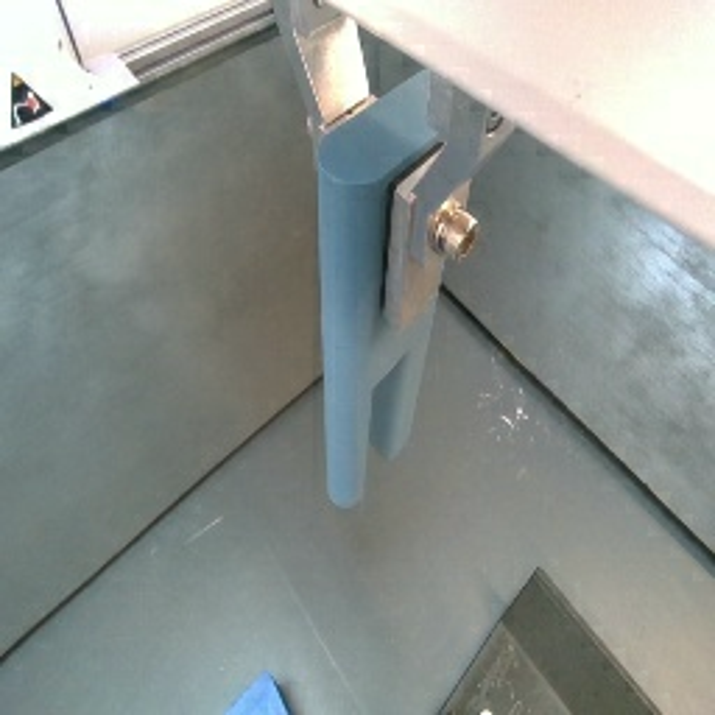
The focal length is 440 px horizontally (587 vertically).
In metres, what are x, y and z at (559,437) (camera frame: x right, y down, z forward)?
(0.184, 0.050, 0.379)

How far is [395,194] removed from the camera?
121 mm

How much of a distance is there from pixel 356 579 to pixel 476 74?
11.69 inches

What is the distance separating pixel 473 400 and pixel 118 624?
31.1 centimetres

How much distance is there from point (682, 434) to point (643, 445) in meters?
0.027

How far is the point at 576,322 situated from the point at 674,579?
164 mm

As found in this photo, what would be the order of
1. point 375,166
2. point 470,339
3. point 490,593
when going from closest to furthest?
point 375,166
point 490,593
point 470,339

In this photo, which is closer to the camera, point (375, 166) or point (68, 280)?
point (375, 166)

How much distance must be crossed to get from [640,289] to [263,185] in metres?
0.315

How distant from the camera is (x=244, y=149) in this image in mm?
351

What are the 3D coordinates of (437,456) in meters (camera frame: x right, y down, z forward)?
(0.074, 0.061, 0.370)

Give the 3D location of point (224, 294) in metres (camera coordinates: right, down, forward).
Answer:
(-0.100, -0.040, 0.351)

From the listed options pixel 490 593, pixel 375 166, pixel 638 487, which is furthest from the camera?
pixel 638 487

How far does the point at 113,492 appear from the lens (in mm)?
321

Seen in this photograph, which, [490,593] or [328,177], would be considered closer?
[328,177]

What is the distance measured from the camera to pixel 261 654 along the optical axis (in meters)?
0.301

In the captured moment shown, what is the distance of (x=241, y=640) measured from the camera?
12.01 inches

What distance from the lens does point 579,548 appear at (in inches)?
13.19

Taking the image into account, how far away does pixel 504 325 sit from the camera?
1.352 ft

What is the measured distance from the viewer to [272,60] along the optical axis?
0.358 metres

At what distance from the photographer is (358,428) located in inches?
7.58

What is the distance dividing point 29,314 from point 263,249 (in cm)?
16.7

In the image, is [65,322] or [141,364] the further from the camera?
[141,364]
